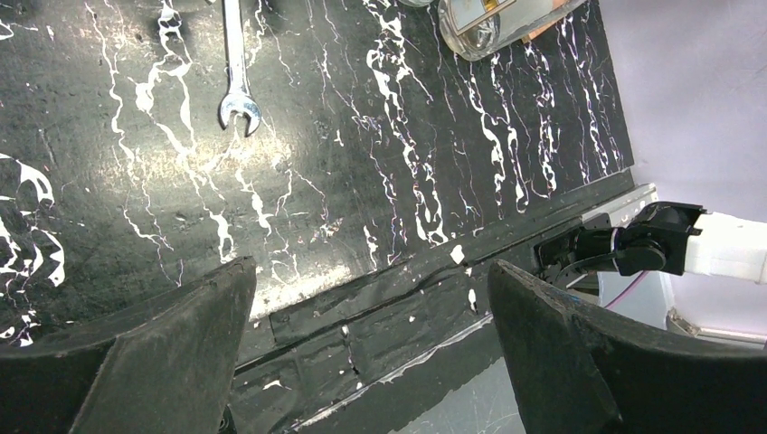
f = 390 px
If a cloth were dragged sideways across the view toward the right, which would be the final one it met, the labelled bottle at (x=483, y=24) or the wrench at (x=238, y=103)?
The labelled bottle
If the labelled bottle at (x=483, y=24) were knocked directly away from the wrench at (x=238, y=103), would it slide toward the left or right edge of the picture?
Right
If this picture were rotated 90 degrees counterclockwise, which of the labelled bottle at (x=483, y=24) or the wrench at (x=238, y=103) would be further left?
The labelled bottle
